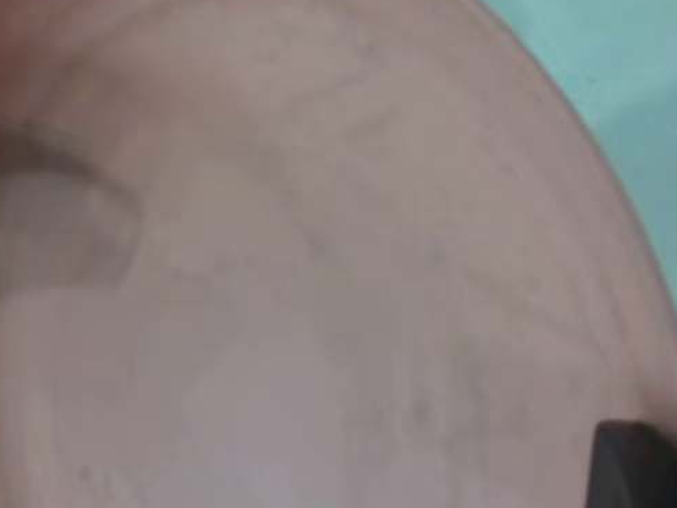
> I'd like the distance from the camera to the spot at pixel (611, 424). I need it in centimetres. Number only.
12.1
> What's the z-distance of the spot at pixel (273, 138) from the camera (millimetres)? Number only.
170
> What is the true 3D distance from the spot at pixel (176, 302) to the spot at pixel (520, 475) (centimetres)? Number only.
8.4
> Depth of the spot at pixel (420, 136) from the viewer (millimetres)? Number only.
148
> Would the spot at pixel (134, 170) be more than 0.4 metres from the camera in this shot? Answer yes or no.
no
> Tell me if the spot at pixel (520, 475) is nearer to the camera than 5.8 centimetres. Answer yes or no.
no
